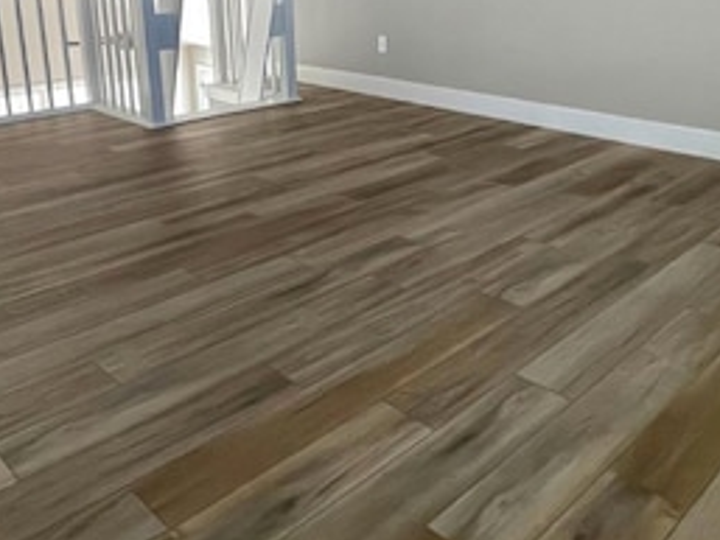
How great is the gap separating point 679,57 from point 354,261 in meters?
2.25

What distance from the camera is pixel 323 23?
5.51 meters

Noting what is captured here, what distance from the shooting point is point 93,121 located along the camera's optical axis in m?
4.49

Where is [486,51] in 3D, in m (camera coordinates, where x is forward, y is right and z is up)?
(4.41, 0.82, 1.43)

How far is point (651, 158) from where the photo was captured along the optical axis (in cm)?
358

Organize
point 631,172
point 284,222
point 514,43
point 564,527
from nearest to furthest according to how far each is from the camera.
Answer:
point 564,527 → point 284,222 → point 631,172 → point 514,43

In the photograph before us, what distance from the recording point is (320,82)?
5.73 meters

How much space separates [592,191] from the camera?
3114 millimetres

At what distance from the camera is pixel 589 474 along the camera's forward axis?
5.04 feet

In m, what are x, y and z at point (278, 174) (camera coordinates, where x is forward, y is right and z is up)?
(3.43, -0.38, 0.48)

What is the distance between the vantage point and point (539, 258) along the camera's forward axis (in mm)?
2462

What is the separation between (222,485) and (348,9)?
442 centimetres

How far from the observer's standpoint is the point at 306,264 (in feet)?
8.13

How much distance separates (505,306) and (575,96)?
235cm

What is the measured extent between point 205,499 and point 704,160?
9.96ft

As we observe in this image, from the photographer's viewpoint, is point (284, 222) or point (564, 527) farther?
point (284, 222)

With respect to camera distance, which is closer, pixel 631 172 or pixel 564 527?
pixel 564 527

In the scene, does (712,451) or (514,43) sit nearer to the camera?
(712,451)

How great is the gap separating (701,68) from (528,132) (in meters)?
1.01

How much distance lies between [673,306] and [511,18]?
2653 millimetres

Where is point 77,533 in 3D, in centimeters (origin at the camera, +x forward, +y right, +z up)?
(145, -51, -46)

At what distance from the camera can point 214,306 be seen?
2.22 metres

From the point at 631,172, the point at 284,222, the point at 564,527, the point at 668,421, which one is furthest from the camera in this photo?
the point at 631,172
